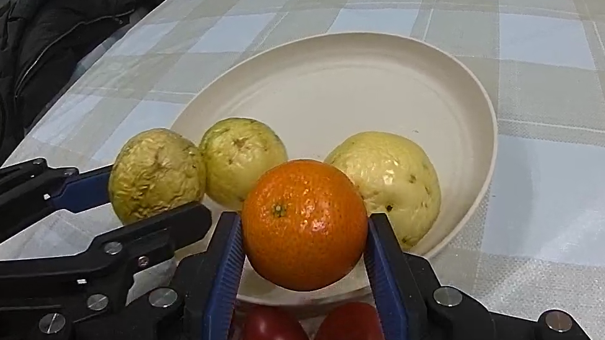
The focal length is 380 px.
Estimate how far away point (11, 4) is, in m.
1.28
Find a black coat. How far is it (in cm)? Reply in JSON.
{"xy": [62, 15], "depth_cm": 67.9}
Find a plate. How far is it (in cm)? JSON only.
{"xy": [324, 88], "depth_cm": 26.0}
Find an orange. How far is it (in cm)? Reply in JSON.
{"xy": [304, 217], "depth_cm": 10.7}
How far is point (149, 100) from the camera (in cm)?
33.2
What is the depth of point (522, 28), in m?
0.26
